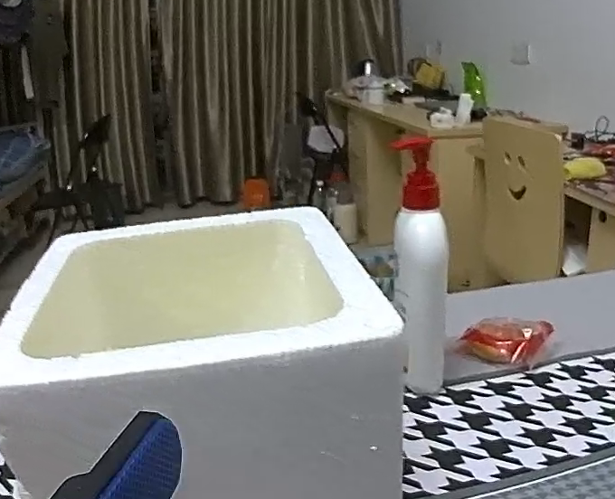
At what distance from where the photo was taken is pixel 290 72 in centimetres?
365.1

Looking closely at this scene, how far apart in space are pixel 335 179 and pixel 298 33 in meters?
1.168

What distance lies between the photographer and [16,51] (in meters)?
3.241

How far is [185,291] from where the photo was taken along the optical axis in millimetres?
342

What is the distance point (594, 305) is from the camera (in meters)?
0.531

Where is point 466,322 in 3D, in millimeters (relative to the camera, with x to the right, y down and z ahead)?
(154, 72, 526)

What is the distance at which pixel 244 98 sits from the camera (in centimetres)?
365.8

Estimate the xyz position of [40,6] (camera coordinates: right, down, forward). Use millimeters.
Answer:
(-1706, -1456, 2920)

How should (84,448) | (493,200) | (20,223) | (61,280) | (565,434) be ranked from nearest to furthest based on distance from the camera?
(84,448), (61,280), (565,434), (493,200), (20,223)

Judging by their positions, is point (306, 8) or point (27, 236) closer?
point (27, 236)

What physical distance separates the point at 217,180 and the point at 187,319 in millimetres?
3490

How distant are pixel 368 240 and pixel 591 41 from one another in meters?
1.534

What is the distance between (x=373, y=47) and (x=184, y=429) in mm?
3757

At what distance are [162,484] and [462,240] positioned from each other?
1891 millimetres

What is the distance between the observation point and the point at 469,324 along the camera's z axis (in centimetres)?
52.1

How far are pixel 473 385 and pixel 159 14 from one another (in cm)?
361.9

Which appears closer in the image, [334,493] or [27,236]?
[334,493]

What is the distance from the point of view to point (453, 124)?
1853 millimetres

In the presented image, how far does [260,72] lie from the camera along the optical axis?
3.620 metres

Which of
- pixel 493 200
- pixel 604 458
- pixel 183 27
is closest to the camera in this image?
pixel 604 458

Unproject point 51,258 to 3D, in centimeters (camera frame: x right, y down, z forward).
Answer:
(-14.8, 0.5, 29.6)

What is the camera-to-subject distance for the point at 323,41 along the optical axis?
3.614 meters

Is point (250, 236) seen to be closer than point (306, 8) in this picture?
Yes
